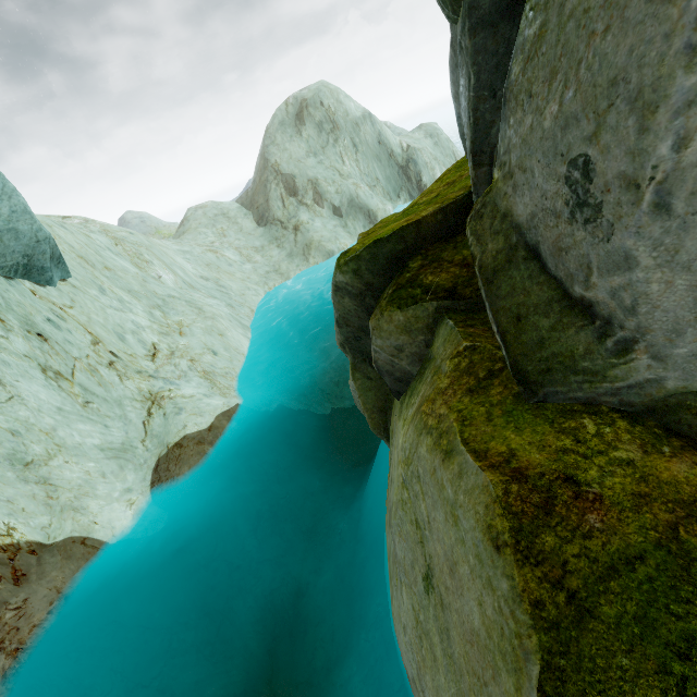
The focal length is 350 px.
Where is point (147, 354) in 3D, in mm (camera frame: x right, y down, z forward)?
(-9450, 282, 16391)

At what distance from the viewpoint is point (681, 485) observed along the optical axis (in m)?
2.19

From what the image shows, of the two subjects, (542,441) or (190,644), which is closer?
(542,441)

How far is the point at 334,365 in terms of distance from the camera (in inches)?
988

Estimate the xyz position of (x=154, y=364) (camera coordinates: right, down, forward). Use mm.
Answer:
(-9134, 742, 16375)

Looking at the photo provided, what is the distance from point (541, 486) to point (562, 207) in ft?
6.90

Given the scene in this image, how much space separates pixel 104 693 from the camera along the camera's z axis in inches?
374

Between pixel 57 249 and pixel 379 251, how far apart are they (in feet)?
48.3

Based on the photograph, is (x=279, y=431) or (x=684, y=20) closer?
(x=684, y=20)

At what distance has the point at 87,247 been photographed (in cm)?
1720

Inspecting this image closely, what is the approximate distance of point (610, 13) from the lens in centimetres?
200

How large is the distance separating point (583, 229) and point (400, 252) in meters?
4.68

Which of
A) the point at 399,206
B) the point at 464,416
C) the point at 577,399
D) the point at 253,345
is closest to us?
the point at 577,399

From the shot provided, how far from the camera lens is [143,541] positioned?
11.9m

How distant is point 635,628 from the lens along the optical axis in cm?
198

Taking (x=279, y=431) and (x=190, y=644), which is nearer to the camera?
(x=190, y=644)

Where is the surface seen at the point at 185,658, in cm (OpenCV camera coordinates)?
(-489, 931, 1048)

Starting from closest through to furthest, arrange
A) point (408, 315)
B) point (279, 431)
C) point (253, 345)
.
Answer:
point (408, 315)
point (279, 431)
point (253, 345)

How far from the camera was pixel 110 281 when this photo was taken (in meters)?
17.1

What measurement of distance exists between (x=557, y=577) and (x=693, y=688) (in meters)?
0.68

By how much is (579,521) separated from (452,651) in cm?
218

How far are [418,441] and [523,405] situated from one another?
55.8 inches

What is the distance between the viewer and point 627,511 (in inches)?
88.5
